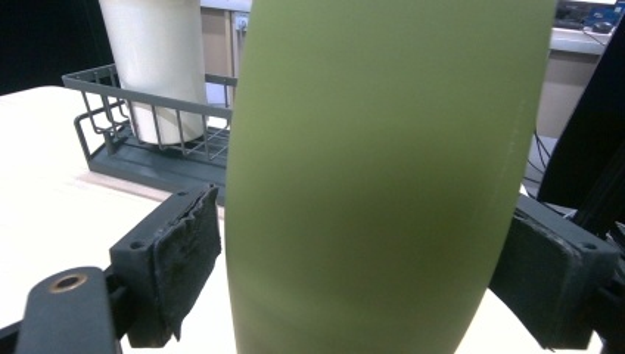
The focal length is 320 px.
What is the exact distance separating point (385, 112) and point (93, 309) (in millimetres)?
58

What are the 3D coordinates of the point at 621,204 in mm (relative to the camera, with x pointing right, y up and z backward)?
(1026, -91, -1057)

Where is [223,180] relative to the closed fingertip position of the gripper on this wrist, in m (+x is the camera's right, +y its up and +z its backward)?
(-0.100, 0.003, -0.216)

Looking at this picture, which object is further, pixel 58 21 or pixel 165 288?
pixel 58 21

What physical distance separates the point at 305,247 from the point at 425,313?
2.7 cm

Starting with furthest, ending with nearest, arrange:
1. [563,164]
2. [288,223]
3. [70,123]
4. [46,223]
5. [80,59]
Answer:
[80,59] → [563,164] → [70,123] → [46,223] → [288,223]

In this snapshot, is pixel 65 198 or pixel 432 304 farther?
pixel 65 198

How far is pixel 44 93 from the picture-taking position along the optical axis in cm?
54.6

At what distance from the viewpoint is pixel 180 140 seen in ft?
1.062

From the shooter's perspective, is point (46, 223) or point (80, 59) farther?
point (80, 59)

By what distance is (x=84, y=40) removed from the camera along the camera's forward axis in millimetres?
1294

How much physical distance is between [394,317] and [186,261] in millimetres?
49

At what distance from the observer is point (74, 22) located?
123.9cm

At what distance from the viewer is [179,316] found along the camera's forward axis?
0.074 meters

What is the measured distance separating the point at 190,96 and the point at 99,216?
0.458ft

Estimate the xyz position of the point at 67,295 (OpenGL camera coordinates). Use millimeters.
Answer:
(-44, -21, -57)

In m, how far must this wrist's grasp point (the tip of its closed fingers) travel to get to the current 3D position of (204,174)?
0.252

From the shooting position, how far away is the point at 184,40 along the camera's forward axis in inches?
11.12

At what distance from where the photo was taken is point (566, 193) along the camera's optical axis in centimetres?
119.2

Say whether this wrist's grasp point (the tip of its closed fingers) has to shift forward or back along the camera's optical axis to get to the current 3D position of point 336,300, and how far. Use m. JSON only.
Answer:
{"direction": "back", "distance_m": 0.050}

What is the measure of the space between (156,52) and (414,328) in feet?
0.972

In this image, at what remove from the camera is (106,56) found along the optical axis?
1392mm

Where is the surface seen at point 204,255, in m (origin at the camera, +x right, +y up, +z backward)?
(-0.029, -0.021, -0.086)

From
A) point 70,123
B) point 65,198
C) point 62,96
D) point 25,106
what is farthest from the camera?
point 62,96

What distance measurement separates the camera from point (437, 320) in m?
0.065

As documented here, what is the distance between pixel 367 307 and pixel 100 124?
512mm

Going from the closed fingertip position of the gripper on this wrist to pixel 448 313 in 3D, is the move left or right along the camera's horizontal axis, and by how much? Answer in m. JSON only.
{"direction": "right", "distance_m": 0.019}
